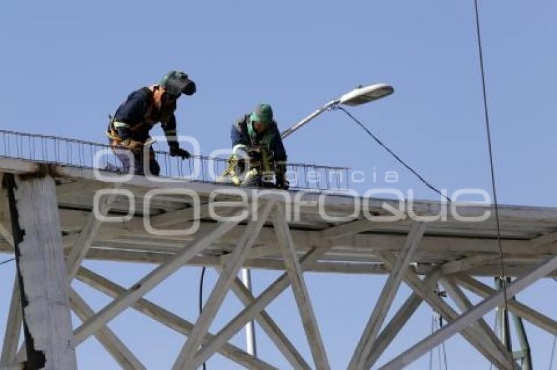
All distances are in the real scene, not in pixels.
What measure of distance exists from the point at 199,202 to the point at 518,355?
19930 mm

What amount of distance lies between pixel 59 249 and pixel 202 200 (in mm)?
3827

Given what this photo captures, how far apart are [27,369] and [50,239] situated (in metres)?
1.93

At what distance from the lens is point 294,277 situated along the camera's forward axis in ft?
113

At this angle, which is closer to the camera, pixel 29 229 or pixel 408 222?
pixel 29 229

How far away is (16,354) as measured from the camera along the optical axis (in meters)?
33.1

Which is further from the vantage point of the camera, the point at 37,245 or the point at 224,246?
the point at 224,246

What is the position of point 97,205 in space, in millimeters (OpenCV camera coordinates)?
(-2691, 298, 31219)

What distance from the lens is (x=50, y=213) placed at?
30281mm

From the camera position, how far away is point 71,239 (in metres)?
34.1

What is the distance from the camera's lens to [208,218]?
35.1 metres

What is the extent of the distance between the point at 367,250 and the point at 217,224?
5379 millimetres

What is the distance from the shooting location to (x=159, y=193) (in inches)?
1260

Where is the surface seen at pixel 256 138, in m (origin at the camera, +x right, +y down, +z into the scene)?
(-0.37, -0.78, 35.25)

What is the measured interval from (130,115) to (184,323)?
5426 mm

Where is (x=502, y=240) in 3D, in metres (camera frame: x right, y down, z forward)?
(4.23, 1.05, 39.59)

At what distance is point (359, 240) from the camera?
3772cm

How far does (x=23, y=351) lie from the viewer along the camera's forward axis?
107 ft

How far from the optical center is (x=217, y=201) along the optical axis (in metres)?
33.3

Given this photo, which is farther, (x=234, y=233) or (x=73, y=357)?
(x=234, y=233)

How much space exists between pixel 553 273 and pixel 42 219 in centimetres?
1464
